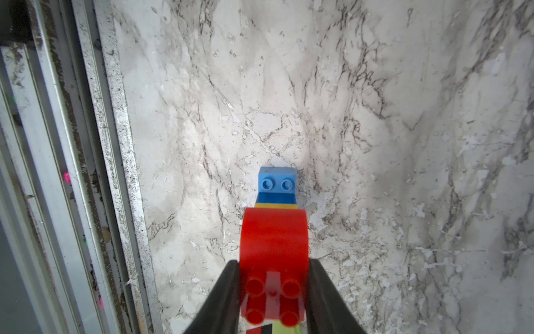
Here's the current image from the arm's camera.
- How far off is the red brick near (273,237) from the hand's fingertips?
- Distance is 0.025 m.
